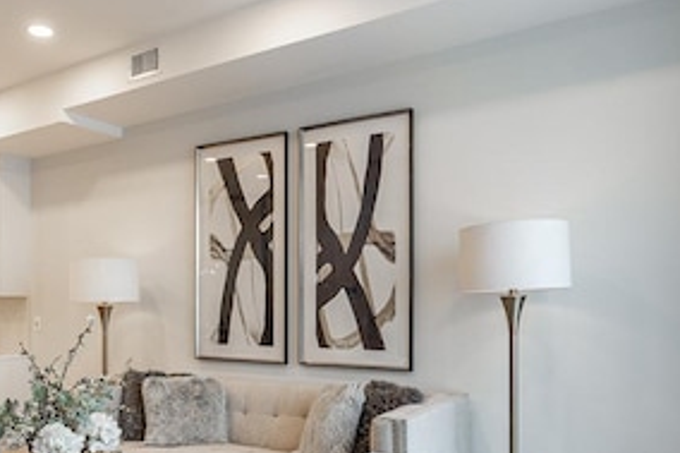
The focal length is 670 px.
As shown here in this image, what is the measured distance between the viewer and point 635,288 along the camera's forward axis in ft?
11.0

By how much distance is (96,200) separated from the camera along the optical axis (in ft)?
17.6

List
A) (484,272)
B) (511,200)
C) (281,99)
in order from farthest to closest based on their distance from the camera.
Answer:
(281,99), (511,200), (484,272)

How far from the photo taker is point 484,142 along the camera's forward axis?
3.85m

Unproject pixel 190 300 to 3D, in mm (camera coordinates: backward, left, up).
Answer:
(-4763, 1099, -552)

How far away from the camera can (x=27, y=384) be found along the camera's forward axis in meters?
5.54

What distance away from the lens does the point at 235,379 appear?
414cm

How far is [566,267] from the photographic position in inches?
125

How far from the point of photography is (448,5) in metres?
3.44

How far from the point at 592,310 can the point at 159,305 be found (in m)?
3.02

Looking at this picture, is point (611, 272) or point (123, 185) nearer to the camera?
point (611, 272)

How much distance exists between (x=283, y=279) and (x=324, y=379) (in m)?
0.71

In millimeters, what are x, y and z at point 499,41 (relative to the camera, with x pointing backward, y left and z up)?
(-3870, -837, 966)

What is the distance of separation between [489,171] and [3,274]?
4112 millimetres

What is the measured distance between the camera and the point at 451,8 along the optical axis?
347cm

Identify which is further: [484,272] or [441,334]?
[441,334]

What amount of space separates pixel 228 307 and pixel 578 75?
2.52 meters

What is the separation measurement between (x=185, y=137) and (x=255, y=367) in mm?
1760

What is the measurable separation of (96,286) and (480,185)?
8.69ft

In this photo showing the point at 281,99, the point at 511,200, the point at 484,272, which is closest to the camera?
the point at 484,272

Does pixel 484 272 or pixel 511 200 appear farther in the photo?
pixel 511 200

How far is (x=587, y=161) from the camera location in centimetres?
356

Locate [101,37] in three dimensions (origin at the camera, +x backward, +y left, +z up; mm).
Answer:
(-4291, 1519, 1172)
